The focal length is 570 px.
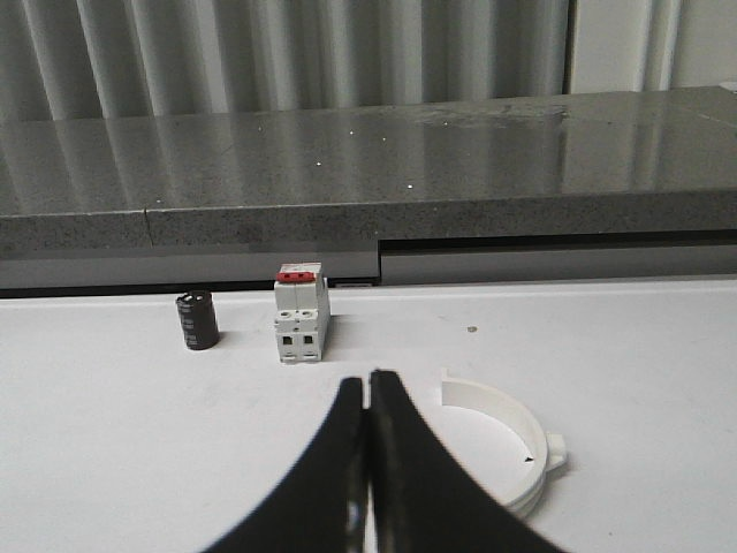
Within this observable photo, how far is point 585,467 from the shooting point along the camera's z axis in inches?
13.99

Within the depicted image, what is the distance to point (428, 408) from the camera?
41.5 centimetres

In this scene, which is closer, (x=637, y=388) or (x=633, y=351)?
(x=637, y=388)

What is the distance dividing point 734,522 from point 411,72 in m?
0.91

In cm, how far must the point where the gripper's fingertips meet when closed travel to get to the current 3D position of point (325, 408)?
31.7

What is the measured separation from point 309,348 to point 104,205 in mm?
281

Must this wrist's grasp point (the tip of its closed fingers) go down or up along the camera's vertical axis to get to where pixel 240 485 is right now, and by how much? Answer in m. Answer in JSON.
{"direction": "down", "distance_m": 0.108}

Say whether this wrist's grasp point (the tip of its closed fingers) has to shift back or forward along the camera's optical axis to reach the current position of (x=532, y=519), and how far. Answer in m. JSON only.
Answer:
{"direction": "forward", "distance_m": 0.206}

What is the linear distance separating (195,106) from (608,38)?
79.0cm

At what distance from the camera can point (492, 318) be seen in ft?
1.72

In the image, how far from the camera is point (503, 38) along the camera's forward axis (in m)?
1.04

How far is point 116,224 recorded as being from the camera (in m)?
0.57

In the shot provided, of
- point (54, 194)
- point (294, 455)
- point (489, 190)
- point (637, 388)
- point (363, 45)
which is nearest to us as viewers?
point (294, 455)

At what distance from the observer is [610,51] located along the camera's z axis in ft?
3.40

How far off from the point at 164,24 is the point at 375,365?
88.4 centimetres

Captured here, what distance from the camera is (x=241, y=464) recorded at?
37.5 cm

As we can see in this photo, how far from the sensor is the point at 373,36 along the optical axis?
1.07 m

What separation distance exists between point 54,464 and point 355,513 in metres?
0.39

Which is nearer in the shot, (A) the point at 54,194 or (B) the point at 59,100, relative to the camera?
(A) the point at 54,194

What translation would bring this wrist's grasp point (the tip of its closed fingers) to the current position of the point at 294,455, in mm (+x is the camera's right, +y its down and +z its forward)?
(-50, 97, 264)

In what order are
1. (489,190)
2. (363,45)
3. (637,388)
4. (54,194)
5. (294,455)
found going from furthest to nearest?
(363,45), (54,194), (489,190), (637,388), (294,455)

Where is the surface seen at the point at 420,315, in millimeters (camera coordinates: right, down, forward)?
(54, 49, 539)

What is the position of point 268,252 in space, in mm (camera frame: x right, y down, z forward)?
(-99, -11, 587)

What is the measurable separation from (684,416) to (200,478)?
32.7 centimetres

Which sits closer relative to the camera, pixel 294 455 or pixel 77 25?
pixel 294 455

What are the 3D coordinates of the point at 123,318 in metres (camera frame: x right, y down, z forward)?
(-0.241, 0.055, 0.571)

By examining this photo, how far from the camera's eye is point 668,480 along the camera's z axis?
0.34m
